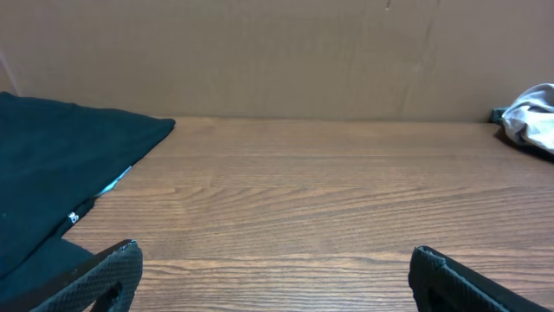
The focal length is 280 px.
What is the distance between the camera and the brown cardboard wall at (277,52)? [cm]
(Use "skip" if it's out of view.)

54.9

